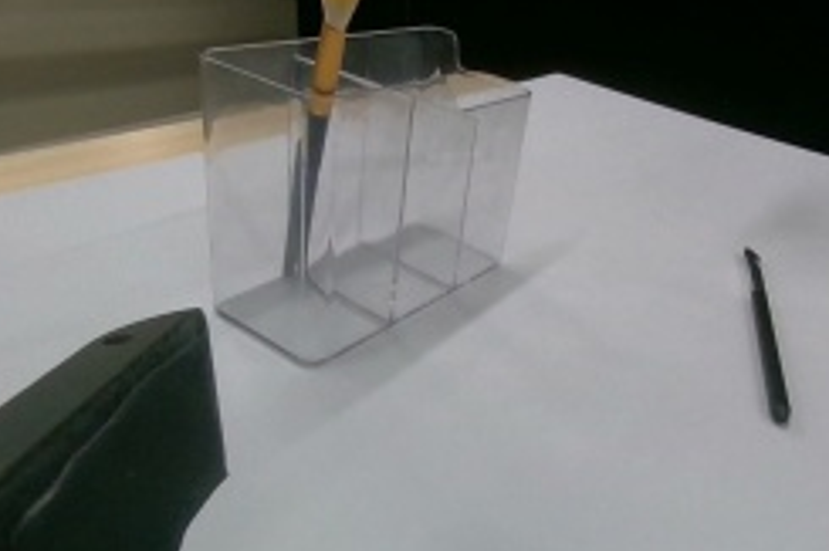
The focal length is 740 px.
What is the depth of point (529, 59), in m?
1.519
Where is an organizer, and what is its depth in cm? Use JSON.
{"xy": [360, 187], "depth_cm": 24.6}
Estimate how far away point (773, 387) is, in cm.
29.4
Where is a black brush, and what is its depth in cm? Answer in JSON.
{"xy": [766, 336], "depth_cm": 32.6}
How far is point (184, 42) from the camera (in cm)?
163.9
